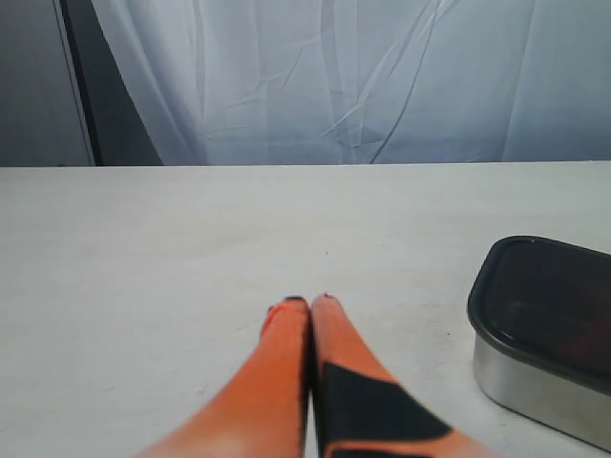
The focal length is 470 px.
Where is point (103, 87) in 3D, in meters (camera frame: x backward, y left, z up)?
(-0.948, 0.401, 0.241)

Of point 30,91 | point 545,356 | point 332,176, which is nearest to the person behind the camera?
point 545,356

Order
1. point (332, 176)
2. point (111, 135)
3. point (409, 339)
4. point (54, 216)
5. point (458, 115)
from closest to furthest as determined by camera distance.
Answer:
point (409, 339), point (54, 216), point (332, 176), point (458, 115), point (111, 135)

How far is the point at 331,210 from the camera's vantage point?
0.58 meters

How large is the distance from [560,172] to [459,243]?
0.970 feet

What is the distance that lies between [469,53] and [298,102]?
0.27 m

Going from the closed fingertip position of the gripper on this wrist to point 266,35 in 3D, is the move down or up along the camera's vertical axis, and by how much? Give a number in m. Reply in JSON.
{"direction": "up", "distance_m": 0.283}

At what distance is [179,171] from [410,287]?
0.37 meters

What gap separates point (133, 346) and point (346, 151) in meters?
0.50

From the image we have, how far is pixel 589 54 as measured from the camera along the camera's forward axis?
0.72 m

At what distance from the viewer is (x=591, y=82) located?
740 millimetres

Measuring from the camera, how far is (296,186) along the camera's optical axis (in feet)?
2.08

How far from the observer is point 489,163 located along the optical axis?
2.385 ft

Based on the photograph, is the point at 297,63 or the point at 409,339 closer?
the point at 409,339

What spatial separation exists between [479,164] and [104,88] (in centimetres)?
72.6

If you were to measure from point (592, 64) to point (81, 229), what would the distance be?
2.483 feet

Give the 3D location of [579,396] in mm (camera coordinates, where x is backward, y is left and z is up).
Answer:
(-290, -168, -115)

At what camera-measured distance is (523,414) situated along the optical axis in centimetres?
32.7

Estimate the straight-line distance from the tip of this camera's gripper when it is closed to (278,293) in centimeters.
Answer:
32.4

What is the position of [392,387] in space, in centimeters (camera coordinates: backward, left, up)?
(-7.7, -1.4, -2.9)

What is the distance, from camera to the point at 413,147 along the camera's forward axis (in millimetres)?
784

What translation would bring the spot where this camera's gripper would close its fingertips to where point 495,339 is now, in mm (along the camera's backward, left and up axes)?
(-184, -120, -52)

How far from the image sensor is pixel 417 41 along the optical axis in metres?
0.71

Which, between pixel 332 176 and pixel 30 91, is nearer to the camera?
pixel 332 176

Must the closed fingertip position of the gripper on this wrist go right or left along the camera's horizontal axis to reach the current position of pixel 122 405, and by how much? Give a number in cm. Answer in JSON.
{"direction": "left", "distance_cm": 12.8}

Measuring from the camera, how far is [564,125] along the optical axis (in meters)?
0.77
